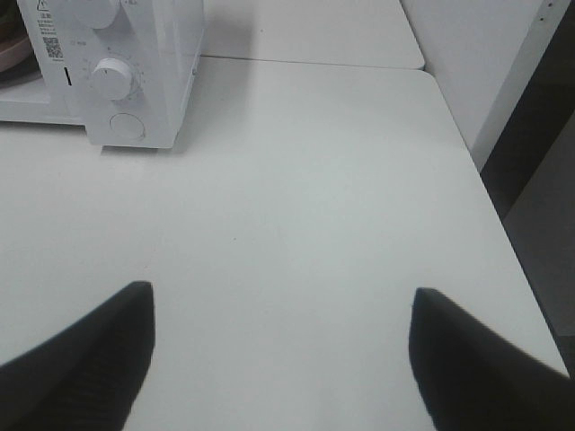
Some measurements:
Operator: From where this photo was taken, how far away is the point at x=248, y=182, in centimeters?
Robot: That's 49.3cm.
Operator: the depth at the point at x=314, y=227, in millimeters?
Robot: Close to 455mm.
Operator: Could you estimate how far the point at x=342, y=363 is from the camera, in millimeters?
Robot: Close to 358mm.
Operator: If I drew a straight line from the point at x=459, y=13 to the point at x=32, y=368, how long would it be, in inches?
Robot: ~25.6in
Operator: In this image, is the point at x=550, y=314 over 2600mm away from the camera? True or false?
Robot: False.
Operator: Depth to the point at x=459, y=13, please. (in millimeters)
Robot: Around 600mm.
